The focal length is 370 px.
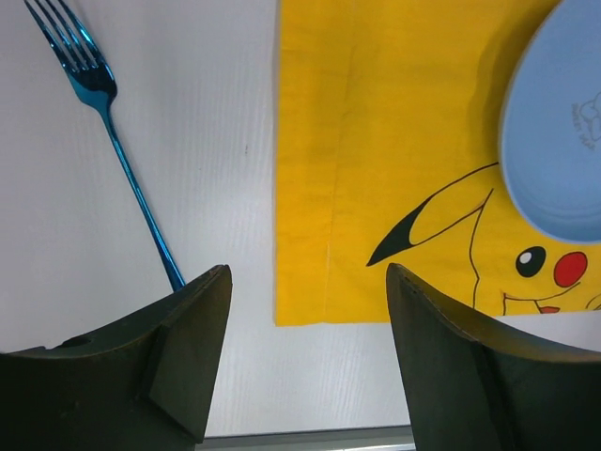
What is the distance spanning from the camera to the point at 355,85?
0.238m

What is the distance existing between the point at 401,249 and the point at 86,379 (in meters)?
0.262

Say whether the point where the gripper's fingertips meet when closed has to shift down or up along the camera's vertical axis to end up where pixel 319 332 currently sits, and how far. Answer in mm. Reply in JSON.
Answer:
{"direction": "down", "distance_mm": 72}

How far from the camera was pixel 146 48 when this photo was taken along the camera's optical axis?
213mm

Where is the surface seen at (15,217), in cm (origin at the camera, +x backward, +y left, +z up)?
(-23.9, 19.2, 0.6)

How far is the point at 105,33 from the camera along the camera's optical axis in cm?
20.7

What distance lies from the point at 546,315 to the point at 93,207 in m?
0.400

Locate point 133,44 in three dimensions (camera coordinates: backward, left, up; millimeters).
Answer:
(-212, 100, 106)

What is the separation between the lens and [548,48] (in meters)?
0.238

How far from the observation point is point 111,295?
272 millimetres

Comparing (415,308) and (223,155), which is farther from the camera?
(223,155)

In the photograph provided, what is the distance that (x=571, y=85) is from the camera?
0.845 feet

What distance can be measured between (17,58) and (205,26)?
0.107 metres

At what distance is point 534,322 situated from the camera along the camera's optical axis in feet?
1.149

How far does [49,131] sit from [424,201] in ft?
0.846

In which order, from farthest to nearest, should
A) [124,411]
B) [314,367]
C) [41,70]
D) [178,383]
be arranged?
[314,367] → [41,70] → [178,383] → [124,411]

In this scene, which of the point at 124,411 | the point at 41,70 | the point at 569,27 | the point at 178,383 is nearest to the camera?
the point at 124,411

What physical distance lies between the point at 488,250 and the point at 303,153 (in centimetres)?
17.9

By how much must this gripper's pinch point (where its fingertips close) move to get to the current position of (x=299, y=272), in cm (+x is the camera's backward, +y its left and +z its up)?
(-13.8, 0.6, -1.7)

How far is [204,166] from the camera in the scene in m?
0.245

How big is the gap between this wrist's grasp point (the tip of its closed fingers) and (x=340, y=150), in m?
0.129

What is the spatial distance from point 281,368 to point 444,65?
272 millimetres

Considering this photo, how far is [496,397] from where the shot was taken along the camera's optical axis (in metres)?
0.062

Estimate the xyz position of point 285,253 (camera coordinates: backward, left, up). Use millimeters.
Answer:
(-279, 15, -20)

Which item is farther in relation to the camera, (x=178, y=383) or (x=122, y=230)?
(x=122, y=230)

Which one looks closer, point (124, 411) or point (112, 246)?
point (124, 411)

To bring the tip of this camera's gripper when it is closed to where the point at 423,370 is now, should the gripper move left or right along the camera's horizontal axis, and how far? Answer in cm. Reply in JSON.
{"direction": "right", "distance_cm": 3.2}
